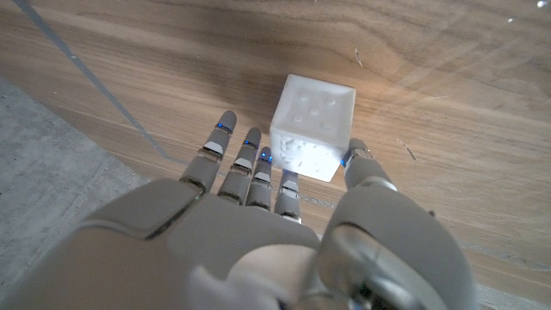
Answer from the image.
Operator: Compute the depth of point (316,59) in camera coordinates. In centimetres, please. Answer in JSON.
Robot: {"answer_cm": 13.8}
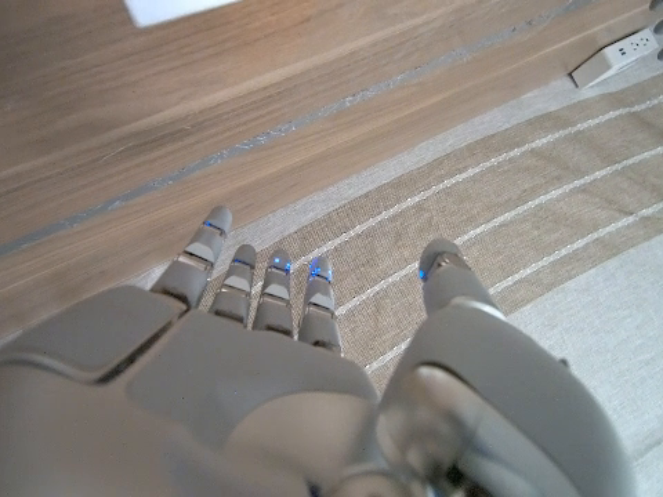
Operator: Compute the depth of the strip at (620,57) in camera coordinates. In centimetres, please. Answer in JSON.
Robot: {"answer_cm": 71.6}
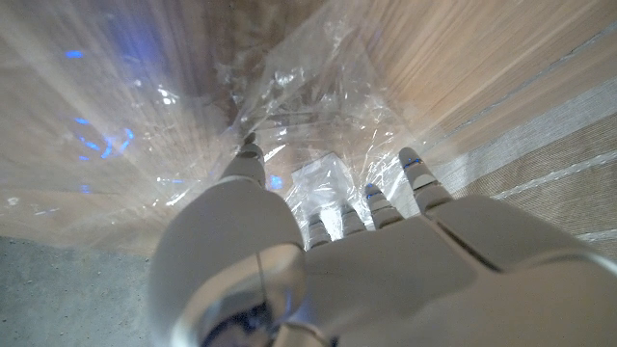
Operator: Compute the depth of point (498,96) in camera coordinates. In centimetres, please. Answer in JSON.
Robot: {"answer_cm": 16.8}
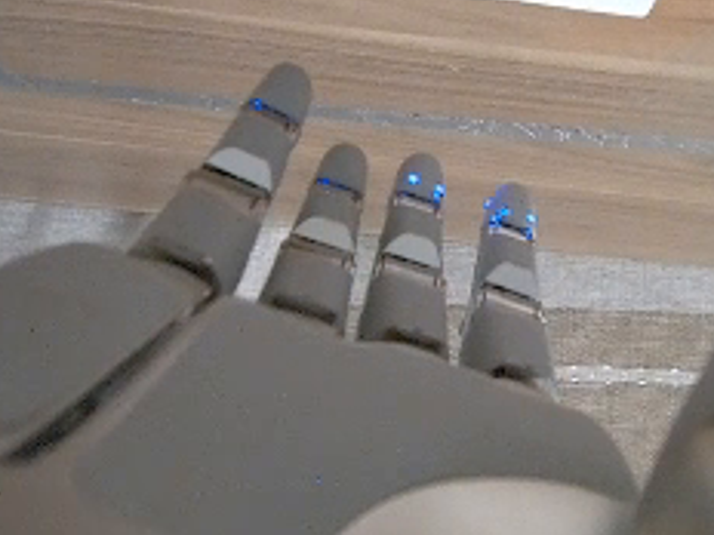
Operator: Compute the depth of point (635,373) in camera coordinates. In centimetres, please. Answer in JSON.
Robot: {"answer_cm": 55.2}
